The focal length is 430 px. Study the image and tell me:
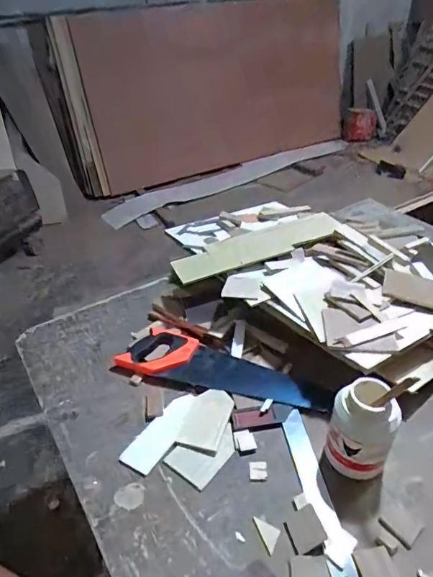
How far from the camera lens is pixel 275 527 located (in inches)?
24.84

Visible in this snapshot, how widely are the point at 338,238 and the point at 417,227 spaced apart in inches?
15.02

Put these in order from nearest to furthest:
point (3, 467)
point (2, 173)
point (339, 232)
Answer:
point (339, 232) < point (3, 467) < point (2, 173)

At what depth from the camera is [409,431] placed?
773 millimetres

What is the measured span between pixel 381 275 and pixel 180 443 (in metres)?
0.549

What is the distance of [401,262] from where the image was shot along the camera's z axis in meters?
0.962

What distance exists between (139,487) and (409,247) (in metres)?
0.770

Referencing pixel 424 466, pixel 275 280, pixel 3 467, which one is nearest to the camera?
pixel 424 466

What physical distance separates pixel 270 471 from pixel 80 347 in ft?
1.581

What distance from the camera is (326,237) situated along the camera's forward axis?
1.041 m

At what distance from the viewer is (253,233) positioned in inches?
43.64

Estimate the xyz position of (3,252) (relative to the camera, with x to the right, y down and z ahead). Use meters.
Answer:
(-1.259, -0.211, 2.549)

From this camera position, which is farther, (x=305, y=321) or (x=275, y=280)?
(x=275, y=280)

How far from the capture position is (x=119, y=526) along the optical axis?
64.2 centimetres

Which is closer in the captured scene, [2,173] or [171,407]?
[171,407]

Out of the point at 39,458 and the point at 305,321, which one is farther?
the point at 39,458

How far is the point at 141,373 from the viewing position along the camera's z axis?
2.824 ft

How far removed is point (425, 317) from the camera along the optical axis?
2.728ft

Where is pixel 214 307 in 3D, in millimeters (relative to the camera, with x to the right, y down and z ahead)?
(-4, 44, 985)

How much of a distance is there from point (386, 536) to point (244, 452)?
9.46 inches

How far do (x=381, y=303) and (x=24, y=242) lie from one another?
2.288 metres

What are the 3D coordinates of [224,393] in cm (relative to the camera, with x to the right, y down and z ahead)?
(1.4, 19.9, 81.3)

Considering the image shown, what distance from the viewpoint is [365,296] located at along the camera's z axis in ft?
2.694
